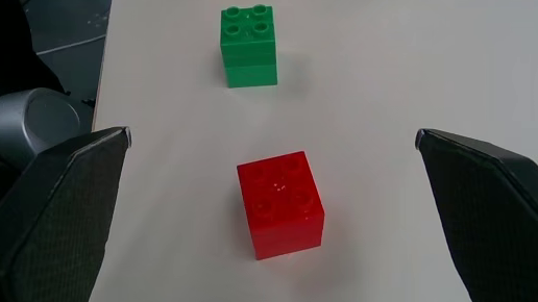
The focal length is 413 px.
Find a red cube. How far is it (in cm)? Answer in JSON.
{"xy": [281, 203], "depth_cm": 15.4}
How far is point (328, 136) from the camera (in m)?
0.221
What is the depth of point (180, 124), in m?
0.235
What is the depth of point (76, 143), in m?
0.079
